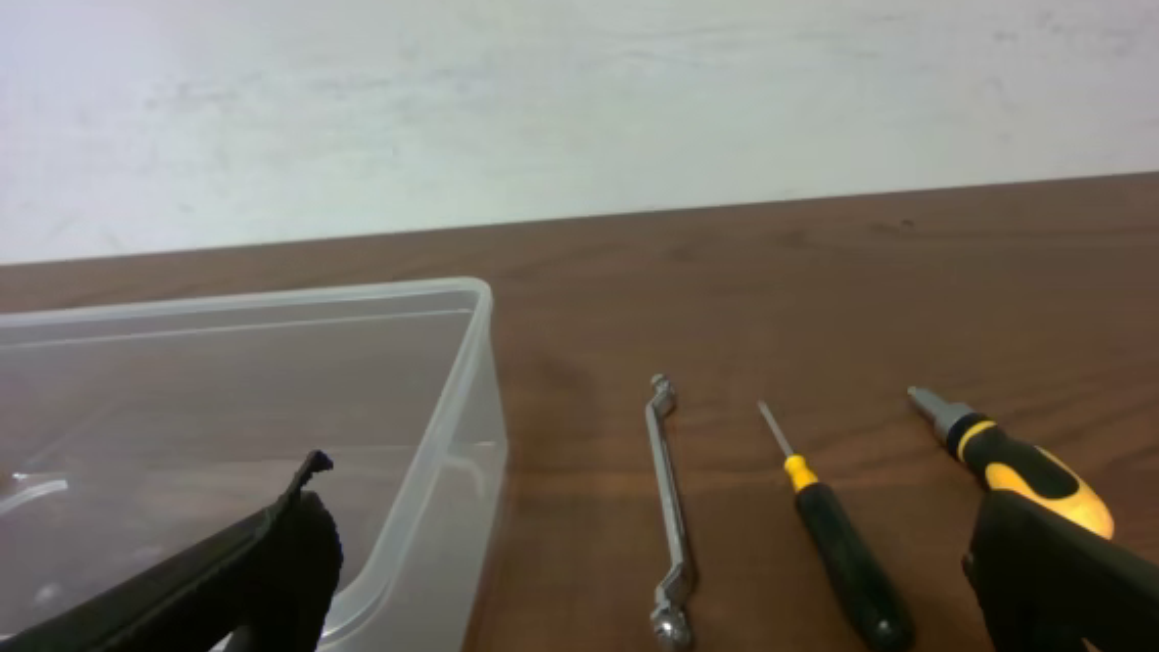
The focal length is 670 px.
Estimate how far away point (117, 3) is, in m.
0.535
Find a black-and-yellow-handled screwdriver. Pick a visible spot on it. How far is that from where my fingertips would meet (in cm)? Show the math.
Where the fingertips would meet: pixel (646, 547), depth: about 9.5 cm
Black-and-yellow-handled screwdriver: pixel (1006, 460), depth: about 28.7 cm
Forward = object depth - fingertip depth = 28.7 - 9.5 = 19.2 cm
Right of the fingertips: about 15.6 cm
Down from the fingertips: about 3.4 cm
Distance = sqrt(forward^2 + right^2 + down^2) = sqrt(19.2^2 + 15.6^2 + 3.4^2) = 25.0 cm
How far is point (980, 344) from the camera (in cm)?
40.1
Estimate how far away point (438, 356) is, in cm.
33.6
